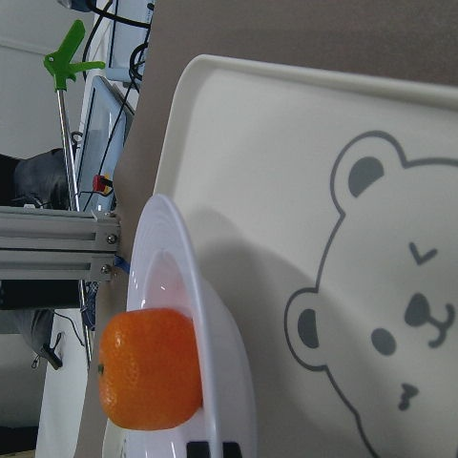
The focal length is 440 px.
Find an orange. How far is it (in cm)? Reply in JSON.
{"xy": [149, 360], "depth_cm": 20.4}
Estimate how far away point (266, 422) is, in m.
0.217
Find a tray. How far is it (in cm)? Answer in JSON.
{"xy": [324, 188], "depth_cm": 19.0}
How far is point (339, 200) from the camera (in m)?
0.183
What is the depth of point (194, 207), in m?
0.300
